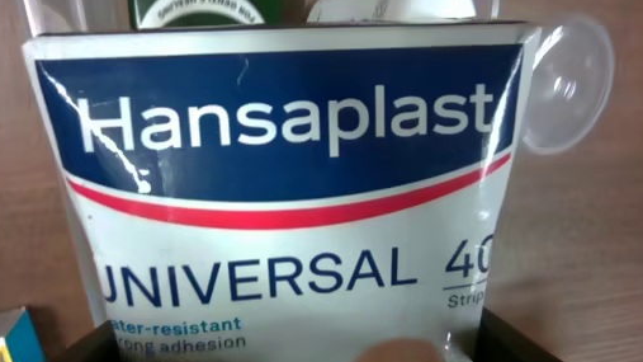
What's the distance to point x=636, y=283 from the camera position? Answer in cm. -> About 35 cm from the camera.
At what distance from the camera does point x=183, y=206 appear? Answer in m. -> Point x=183, y=206 sits about 0.06 m away.
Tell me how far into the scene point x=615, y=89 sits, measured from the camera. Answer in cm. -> 28 cm or so.
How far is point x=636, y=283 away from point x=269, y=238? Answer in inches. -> It's about 16 in.
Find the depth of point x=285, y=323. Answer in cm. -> 7 cm.
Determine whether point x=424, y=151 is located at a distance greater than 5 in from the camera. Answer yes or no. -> No
